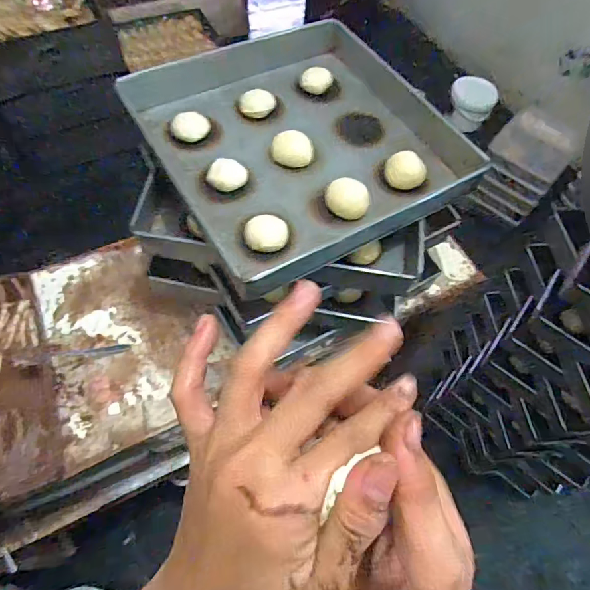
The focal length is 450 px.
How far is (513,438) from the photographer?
125.6 cm

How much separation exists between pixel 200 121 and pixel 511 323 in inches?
31.91

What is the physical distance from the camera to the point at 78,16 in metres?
1.878

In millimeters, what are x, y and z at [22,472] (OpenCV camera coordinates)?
(-413, 269, 691)

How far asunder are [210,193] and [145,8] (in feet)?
7.308

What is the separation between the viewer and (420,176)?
0.669 metres

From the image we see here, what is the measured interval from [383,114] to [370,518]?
0.768 meters

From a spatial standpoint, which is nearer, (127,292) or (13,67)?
(127,292)

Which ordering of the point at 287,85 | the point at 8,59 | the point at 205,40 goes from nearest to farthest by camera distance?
the point at 287,85, the point at 8,59, the point at 205,40

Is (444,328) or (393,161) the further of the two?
(444,328)

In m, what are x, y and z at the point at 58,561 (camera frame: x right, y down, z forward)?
(-0.519, 0.585, 0.997)

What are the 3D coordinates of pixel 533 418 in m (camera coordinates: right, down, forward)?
(0.591, 0.305, 1.127)

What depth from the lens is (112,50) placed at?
1982mm

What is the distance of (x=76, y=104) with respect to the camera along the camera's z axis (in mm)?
1958

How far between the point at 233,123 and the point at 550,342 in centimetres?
77.0

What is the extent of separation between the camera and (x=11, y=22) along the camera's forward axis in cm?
168.2

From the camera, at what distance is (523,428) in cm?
120.9

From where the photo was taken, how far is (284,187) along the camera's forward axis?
0.703 m

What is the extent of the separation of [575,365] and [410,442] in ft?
2.963

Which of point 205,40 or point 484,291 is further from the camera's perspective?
point 205,40

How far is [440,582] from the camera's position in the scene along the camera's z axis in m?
0.178

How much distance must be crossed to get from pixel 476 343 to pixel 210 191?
966 millimetres

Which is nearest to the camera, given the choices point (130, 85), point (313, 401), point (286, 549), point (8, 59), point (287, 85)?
point (286, 549)
